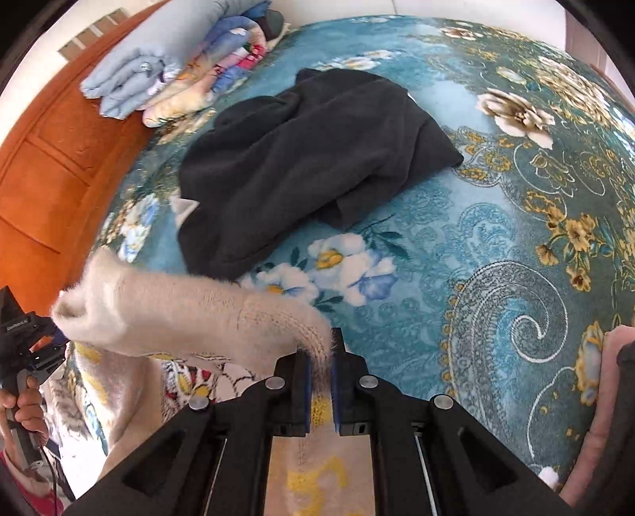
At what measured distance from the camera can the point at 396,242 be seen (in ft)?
0.788

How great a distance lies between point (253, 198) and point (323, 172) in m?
0.095

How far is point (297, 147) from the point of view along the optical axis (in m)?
0.288

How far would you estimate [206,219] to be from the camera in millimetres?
308

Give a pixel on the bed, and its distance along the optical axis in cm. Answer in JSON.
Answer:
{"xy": [495, 246], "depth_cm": 19.8}

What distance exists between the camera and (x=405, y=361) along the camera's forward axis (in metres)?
0.197

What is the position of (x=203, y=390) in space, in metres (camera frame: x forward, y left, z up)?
(0.244, 0.136, -0.141)

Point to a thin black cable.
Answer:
(54, 478)

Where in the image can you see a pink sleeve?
[29,495]

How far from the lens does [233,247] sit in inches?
11.45

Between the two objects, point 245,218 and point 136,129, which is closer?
point 245,218

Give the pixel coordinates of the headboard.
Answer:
(52,158)

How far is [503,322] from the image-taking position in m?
0.173

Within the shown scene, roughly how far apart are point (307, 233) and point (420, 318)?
0.157 meters

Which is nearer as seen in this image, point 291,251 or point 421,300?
point 421,300

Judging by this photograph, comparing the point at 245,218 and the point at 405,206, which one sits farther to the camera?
the point at 245,218

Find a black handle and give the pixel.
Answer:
(17, 359)

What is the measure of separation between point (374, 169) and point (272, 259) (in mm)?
156

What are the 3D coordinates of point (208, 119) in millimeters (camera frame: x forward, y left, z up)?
(538, 303, 432)

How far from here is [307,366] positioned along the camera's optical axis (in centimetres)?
8.7

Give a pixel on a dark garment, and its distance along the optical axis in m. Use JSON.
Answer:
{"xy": [301, 158], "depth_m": 0.286}

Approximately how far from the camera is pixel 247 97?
0.505 m

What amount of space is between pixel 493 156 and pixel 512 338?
0.227 m
